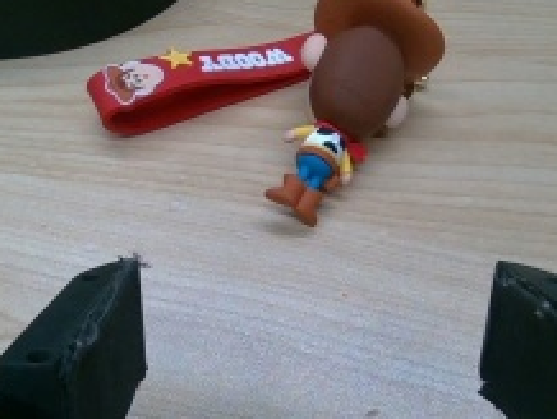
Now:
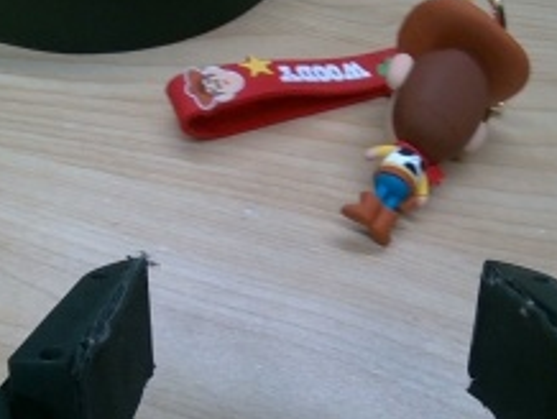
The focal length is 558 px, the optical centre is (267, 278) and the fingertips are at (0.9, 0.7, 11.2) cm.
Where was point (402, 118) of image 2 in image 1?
[319, 98]
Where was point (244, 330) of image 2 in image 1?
[174, 321]
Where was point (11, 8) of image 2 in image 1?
out of view
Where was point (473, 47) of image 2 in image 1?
[385, 23]
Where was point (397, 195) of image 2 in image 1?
[319, 175]
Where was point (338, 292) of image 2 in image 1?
[267, 275]
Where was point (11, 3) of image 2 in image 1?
out of view
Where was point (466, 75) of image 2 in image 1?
[380, 51]
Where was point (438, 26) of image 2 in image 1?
[349, 4]
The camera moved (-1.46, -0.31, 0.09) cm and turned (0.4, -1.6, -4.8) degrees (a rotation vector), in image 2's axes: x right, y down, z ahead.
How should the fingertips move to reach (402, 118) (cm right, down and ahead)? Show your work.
Match in image 1: (319, 98)
Lens distortion: small
Corrected for the turn = (319, 98) rotated by (-0.4, 1.6, 4.8) degrees = (349, 107)
Disparity in x = 349 - 402 = -53 px
Pixels from centre = 349 - 267 = 82 px
Depth = (focal length * move right - pixels from centre * move ahead) / disparity = (558 * (-1.46) - 82 * 0.09) / (-53) = (-814.68 - 7.38) / (-53) = -822.06 / (-53) = 15.5 cm
Right of the camera = (x - centre x) * depth / focal length = (402 - 267) * 15.5 / 558 = 3.8 cm
Down from the camera = (y - centre y) * depth / focal length = (118 - 278) * 15.5 / 558 = -4.4 cm
From the fingertips = (right, down, depth) - fingertips = (3.8, -4.4, 15.5) - (0.9, 0.7, 11.2) = (2.9, -5.1, 4.3) cm
Between the fingers? no
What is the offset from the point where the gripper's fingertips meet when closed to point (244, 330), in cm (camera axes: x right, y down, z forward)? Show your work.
Match in image 1: (174, 321)
Lens distortion: small
Corrected for the turn = (174, 321) rotated by (-0.4, 1.6, 4.8) degrees = (186, 317)
Disparity in x = 186 - 244 = -58 px
Pixels from centre = 186 - 267 = -81 px
Depth = (focal length * move right - pixels from centre * move ahead) / disparity = (558 * (-1.46) - (-81) * 0.09) / (-58) = (-814.68 - (-7.29)) / (-58) = -807.39 / (-58) = 13.9 cm
Right of the camera = (x - centre x) * depth / focal length = (244 - 267) * 13.9 / 558 = -0.6 cm
Down from the camera = (y - centre y) * depth / focal length = (330 - 278) * 13.9 / 558 = 1.3 cm
From the fingertips = (right, down, depth) - fingertips = (-0.6, 1.3, 13.9) - (0.9, 0.7, 11.2) = (-1.5, 0.6, 2.7) cm
Between the fingers? no
